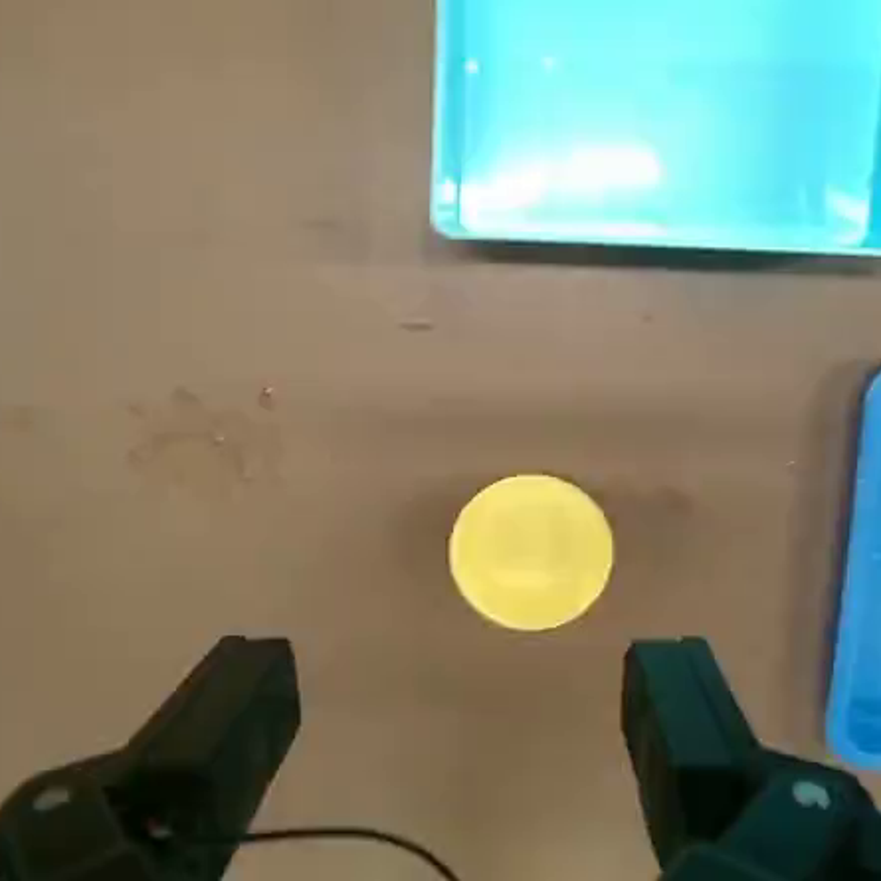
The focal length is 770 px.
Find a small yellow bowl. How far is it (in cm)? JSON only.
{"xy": [533, 543], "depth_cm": 57.4}
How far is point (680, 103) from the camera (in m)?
0.55
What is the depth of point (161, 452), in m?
0.60
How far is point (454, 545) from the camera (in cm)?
56.2
